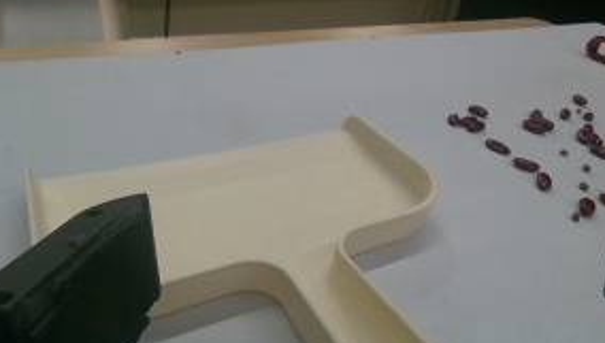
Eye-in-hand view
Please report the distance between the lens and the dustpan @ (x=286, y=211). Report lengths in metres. 0.220 metres
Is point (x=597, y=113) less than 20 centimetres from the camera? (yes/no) no
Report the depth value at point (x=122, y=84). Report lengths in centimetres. 33.0 centimetres
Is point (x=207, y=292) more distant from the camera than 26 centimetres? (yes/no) no
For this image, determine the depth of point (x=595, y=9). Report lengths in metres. 1.020 metres
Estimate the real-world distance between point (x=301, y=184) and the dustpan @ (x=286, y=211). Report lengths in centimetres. 2.5 centimetres
